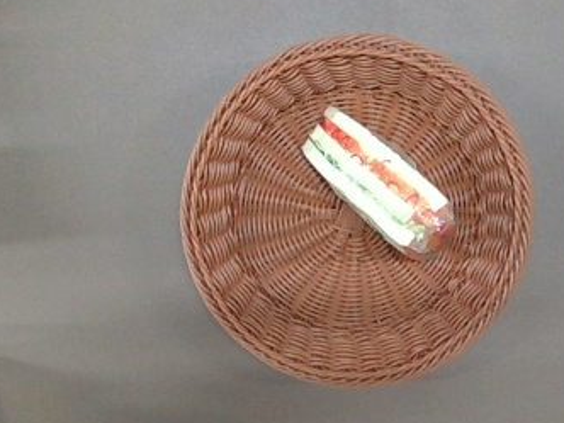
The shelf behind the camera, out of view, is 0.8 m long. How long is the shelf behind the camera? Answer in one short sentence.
The shelf is 0.8 m long.

Which is nearer in depth, the round reddish-brown basket at (250,255) or the sandwich at (377,184)?
The sandwich sits closer.

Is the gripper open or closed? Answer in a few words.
No gripper is visible.

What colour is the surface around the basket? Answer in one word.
Grey

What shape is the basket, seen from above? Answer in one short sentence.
The basket is round.

